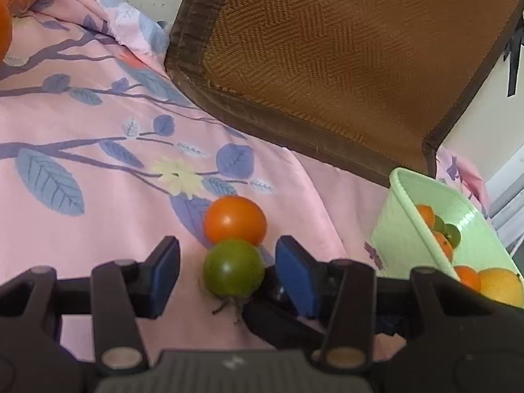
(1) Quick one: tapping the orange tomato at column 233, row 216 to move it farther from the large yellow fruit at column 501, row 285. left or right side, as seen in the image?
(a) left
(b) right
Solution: (b)
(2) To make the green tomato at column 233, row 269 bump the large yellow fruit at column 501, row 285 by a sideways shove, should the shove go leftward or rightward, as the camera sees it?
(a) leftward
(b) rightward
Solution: (b)
